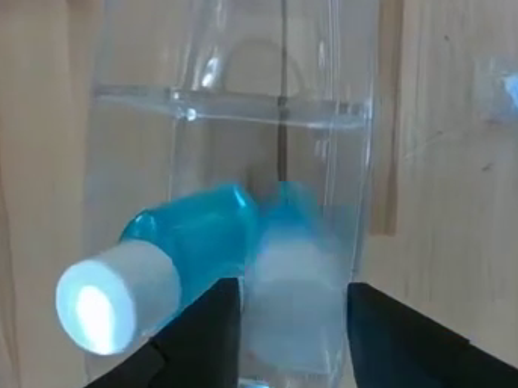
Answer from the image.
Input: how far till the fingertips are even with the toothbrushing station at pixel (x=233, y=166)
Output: 3.7 in ahead.
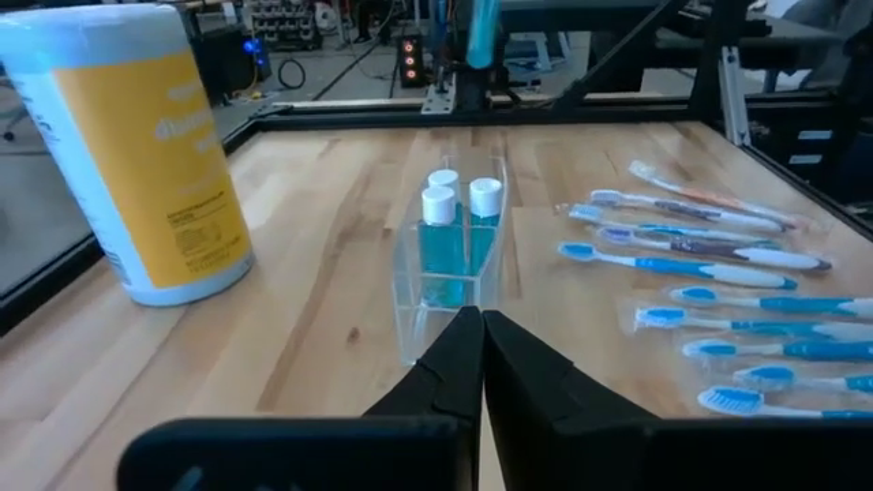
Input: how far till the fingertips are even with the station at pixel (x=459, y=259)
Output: 8.5 in ahead.
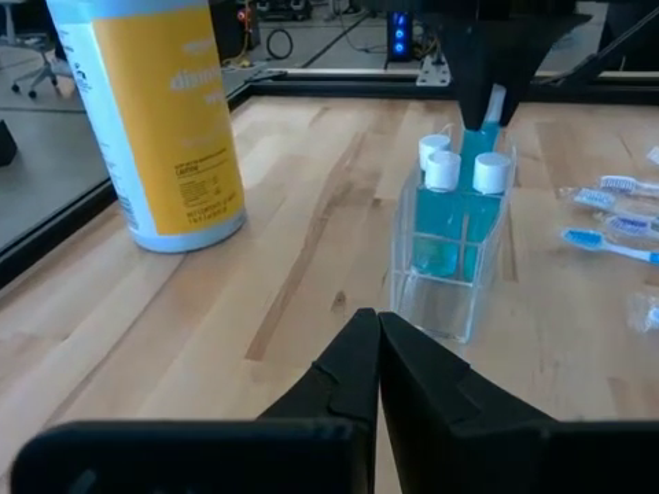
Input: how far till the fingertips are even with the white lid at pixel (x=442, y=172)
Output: 8.3 in ahead.
